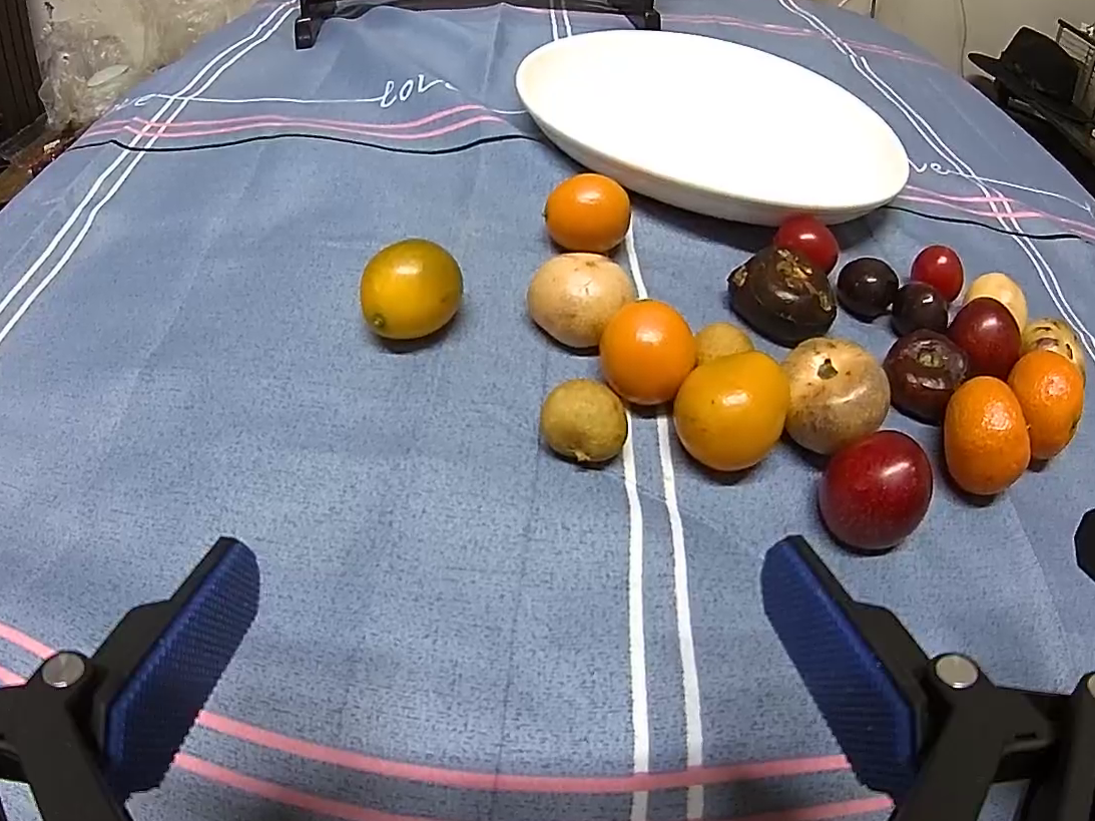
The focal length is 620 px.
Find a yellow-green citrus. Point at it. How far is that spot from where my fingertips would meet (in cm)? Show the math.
Where the fingertips would meet: at (505, 525), depth ≈ 13.1 cm
Yellow-green citrus: at (411, 288), depth ≈ 22.1 cm
Ahead = object depth - fingertip depth = 22.1 - 13.1 = 9.0 cm
Right of the fingertips ≈ -3.5 cm
Down from the fingertips ≈ -6.2 cm
Total distance = √(ahead² + right² + down²) = √(9.0² + (-3.5)² + (-6.2)²) = 11.5 cm
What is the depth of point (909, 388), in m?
0.212
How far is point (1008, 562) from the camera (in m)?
0.163
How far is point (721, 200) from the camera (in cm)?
26.9
